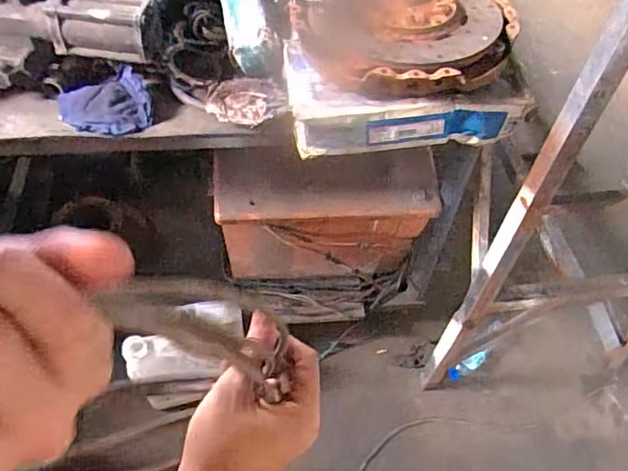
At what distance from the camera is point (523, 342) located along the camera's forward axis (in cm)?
161.0

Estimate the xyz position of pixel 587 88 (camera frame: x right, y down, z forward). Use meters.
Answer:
(0.388, -0.208, 0.741)

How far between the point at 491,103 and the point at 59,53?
72.1cm

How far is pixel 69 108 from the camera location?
0.90m

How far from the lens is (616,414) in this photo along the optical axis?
4.919ft

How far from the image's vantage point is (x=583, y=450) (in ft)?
4.91

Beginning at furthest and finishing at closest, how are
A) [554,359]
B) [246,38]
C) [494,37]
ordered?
[554,359]
[246,38]
[494,37]

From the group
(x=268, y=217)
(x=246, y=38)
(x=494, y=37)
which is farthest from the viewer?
(x=268, y=217)

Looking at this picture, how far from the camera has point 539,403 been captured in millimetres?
1529

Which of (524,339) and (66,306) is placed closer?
(66,306)

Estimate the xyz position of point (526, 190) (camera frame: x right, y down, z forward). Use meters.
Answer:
(0.363, -0.078, 0.898)

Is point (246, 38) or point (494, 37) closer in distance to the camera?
point (494, 37)

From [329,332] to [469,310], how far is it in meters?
0.44

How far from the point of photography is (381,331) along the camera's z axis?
5.053 ft

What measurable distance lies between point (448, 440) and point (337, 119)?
110.4cm

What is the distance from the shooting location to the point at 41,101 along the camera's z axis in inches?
36.07

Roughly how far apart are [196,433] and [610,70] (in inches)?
27.14

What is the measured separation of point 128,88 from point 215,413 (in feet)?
2.31

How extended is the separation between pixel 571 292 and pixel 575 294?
0.01 m

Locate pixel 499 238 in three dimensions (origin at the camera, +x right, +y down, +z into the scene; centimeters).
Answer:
(35.0, 0.6, 99.2)

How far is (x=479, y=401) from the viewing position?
1524mm

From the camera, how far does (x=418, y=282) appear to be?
144.1cm

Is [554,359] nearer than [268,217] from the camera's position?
No
